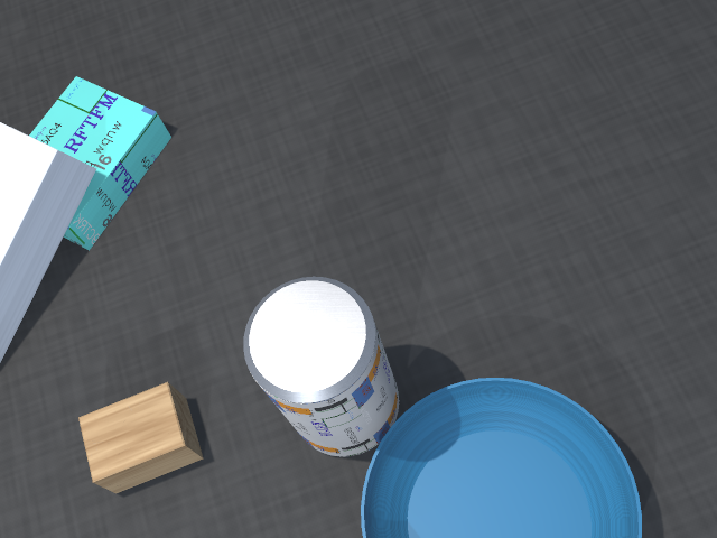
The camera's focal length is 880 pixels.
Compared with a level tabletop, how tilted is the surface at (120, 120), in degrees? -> 0
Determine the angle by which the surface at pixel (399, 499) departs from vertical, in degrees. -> 41
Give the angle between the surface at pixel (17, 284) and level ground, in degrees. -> 90
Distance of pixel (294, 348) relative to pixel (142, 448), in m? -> 0.139
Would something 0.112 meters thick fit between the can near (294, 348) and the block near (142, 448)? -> no
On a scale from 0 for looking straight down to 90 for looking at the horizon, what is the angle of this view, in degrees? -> 26
